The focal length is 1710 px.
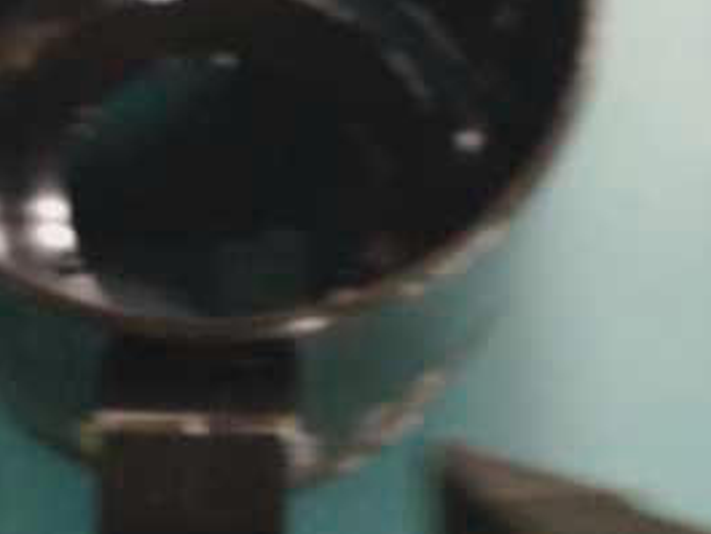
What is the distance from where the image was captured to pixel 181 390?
132mm

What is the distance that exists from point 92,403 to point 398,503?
0.176 ft

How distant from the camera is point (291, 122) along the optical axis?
18.0 centimetres

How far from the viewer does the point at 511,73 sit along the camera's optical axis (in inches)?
6.41

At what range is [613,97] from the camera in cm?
21.9

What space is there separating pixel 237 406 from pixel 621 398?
83 millimetres

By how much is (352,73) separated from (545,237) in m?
0.042

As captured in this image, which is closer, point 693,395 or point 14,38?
point 14,38

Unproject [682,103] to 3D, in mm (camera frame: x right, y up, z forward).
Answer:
(41, 20, 219)

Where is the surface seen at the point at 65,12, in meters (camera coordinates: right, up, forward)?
(-0.030, 0.027, 0.179)

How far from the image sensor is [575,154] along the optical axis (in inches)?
8.48

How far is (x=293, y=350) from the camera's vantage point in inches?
5.23

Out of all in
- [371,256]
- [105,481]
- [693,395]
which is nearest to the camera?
[105,481]

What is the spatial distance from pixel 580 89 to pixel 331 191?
4.1cm

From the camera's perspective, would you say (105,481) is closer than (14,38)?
Yes

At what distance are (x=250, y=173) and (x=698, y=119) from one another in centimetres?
6.7

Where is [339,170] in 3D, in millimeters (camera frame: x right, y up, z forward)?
(-2, 10, 178)

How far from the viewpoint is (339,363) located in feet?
0.460

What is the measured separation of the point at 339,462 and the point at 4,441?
4.2 cm

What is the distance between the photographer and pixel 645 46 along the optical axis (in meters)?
0.222

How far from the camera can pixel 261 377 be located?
133 millimetres

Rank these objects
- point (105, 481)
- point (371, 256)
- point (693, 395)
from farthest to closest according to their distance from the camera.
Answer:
point (693, 395), point (371, 256), point (105, 481)
